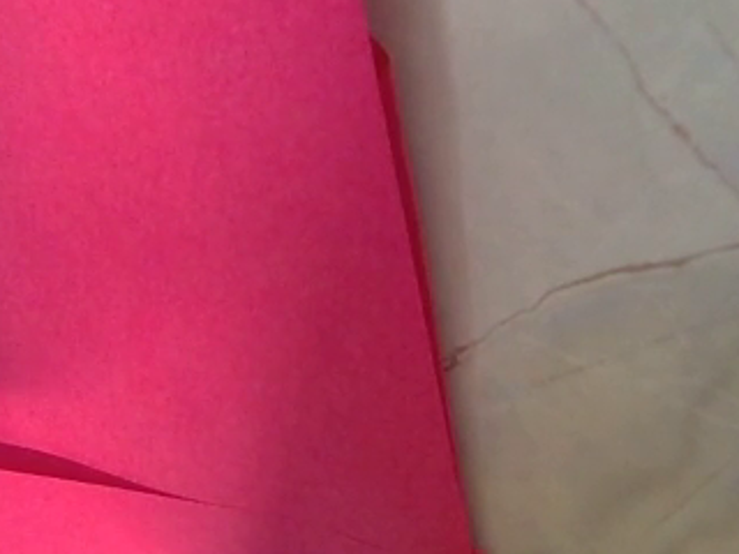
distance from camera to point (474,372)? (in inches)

Close to 3.1 inches.

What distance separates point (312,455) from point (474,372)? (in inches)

My estimate is 0.8 inches.

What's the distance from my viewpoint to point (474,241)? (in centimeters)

Depth: 7.5 centimeters.

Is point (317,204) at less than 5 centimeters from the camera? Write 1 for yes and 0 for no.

0

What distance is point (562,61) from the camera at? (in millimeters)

It's roughly 68 millimeters from the lens.

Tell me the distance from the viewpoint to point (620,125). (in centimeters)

I'd say 6.7 centimeters.

